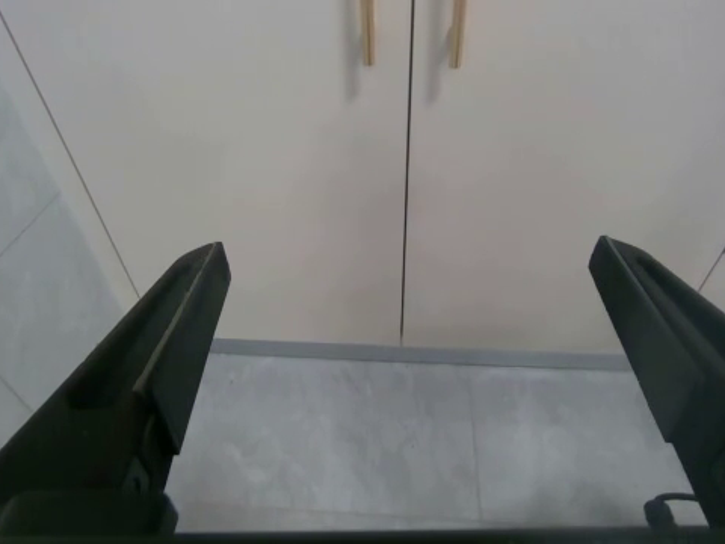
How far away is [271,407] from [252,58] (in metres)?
0.61

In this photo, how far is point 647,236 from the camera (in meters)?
0.63

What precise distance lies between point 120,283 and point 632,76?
2.362 feet

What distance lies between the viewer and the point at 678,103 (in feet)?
1.65

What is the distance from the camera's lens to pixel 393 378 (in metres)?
0.92

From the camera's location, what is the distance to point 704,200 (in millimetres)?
582

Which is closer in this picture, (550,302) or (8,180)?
(8,180)

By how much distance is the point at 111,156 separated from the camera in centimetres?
58.8

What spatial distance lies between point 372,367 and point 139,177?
53.2 centimetres

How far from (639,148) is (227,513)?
0.77 m

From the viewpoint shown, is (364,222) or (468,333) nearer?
(364,222)

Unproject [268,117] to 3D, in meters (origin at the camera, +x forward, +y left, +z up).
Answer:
(0.542, 0.103, 0.170)

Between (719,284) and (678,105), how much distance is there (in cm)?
32.5

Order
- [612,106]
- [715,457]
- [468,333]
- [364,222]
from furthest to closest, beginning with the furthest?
1. [468,333]
2. [364,222]
3. [612,106]
4. [715,457]

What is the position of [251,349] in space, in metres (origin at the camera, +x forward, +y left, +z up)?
(0.953, 0.213, -0.150)

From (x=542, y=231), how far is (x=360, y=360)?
0.45 m

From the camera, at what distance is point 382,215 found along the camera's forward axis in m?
0.63

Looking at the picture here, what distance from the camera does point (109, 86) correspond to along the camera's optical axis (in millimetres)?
527

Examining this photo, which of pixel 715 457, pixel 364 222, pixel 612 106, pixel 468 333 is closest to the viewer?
pixel 715 457

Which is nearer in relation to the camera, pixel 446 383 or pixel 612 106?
pixel 612 106

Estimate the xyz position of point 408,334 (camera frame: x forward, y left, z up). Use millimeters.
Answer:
(809, -78, -103)

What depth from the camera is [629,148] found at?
54.3 cm

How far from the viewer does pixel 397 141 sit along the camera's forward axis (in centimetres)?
55.6
